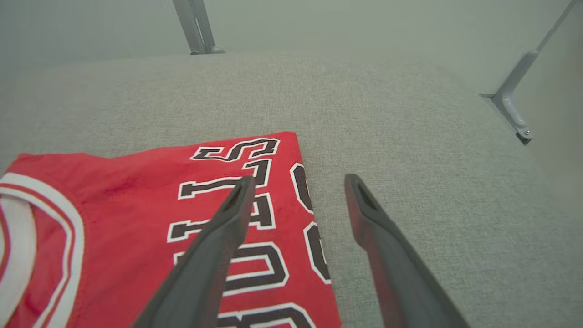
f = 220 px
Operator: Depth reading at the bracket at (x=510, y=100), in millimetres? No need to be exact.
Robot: 752 millimetres
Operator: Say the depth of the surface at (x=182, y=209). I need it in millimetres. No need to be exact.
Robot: 146 millimetres
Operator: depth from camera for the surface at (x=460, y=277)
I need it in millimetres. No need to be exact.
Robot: 153 millimetres
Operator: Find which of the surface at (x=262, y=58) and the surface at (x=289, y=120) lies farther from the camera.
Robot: the surface at (x=262, y=58)
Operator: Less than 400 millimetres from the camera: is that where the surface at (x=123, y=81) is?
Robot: yes
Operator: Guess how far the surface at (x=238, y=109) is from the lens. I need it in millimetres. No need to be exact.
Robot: 248 millimetres
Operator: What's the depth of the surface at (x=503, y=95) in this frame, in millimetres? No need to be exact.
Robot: 766 millimetres
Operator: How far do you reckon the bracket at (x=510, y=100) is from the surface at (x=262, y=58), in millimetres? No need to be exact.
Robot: 920 millimetres
